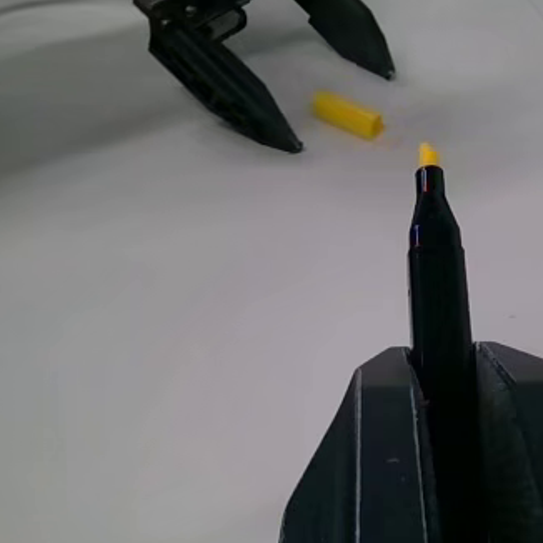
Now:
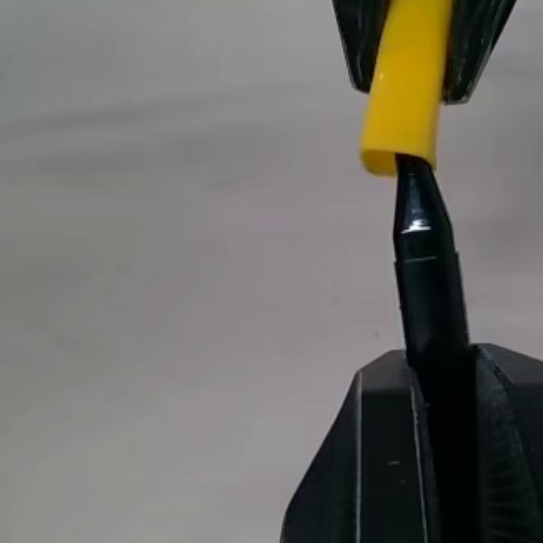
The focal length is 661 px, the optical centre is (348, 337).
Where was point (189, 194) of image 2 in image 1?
[53, 236]
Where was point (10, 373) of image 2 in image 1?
out of view
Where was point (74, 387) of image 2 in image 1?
out of view
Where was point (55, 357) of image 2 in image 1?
out of view
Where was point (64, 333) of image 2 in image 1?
out of view
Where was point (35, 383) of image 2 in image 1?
out of view
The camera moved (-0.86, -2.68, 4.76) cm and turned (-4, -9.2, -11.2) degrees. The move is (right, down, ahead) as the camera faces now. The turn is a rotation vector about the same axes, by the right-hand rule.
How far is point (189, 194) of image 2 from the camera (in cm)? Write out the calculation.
Match in image 1: (53, 236)
Lens distortion: small
Without the rotation = (53, 236) rotated by (4, 9.2, 11.2) degrees = (197, 152)
Parallax in y = 152 - 194 = -42 px
Pixels from centre = 152 - 337 = -185 px
Depth = (focal length * move down - pixels from centre * move ahead) / parallax = (661 * (-2.68) - (-185) * 4.76) / (-42) = (-1771.48 - (-880.6)) / (-42) = -890.88 / (-42) = 21.2 cm
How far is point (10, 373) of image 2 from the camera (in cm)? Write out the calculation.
Match in image 1: out of view, so can't triangulate
Depth ≈ 17.5 cm
